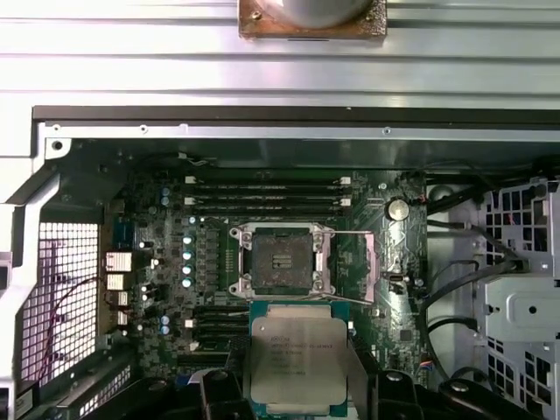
Looking at this photo, what's the depth of point [48, 65]? Give it in cm. Tell me briefly.

I'd say 36.8 centimeters.

What is the distance between point [99, 155] and point [273, 291], measured point to point? Give it in cm. Tell me briefly.

Around 19.3 centimeters.

Tell me the distance between the camera and point [273, 291]. Give it in cm. Tell me briefly.

Looks like 33.8 centimeters.

Point [175, 115] is how far from point [132, 127]? Give it in cm. Tell me briefly.

Close to 2.5 centimeters.

Tell me the distance from the viewpoint to point [175, 115]. Give it in cm. Tell me briefly.

Its depth is about 19.5 centimeters.

what depth is point [99, 155] at
Give it in cm. Tell me briefly.

It's 25.1 centimeters away.

